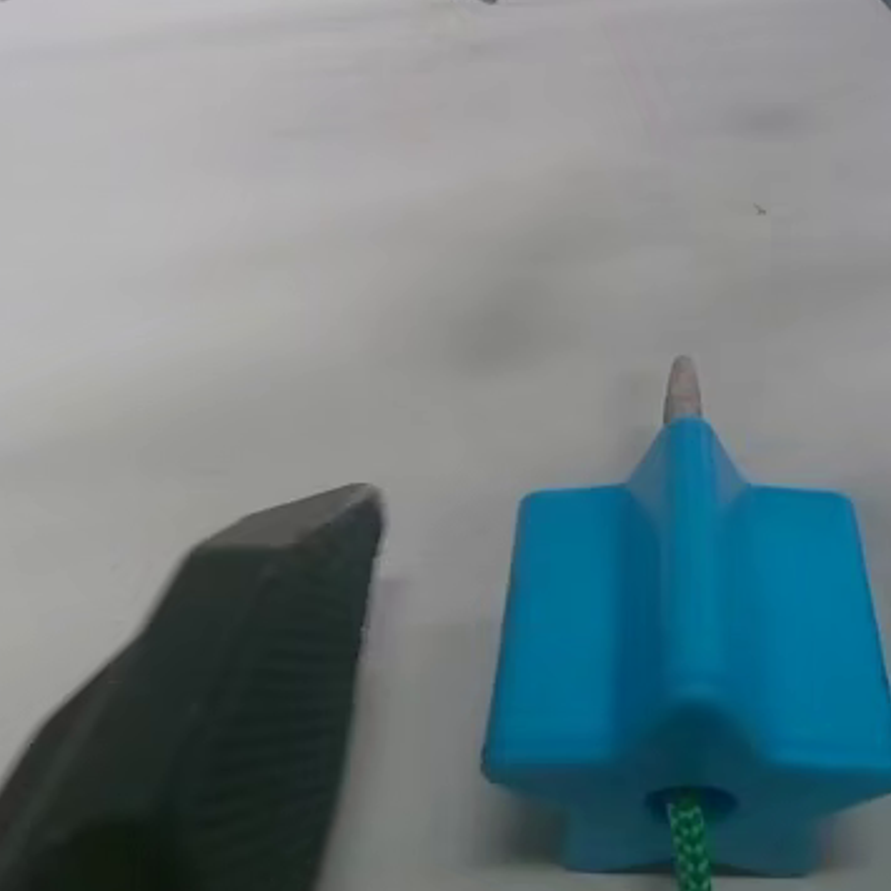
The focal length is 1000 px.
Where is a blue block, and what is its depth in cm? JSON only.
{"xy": [692, 659], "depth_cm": 7.2}
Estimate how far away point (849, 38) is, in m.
0.205
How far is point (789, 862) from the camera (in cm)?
8.6
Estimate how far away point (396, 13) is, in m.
0.225
